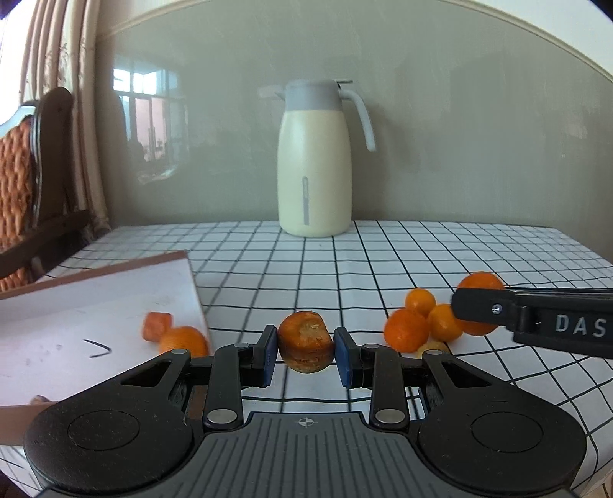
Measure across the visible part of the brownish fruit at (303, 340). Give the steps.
Physical size ≈ 3.2 cm
Edge pixels: (291, 314), (317, 371)
Size in the image = sqrt((317 - 291)^2 + (371 - 314)^2) = 63 px
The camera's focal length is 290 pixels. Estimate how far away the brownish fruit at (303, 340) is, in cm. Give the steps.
Depth = focal length * physical size / size in the image = 290 * 3.2 / 63 = 14.7 cm
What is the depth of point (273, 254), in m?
0.43
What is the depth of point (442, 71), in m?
0.46
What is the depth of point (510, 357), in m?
0.20
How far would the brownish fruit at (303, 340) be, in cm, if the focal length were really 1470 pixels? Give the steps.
Depth = focal length * physical size / size in the image = 1470 * 3.2 / 63 = 74.7 cm
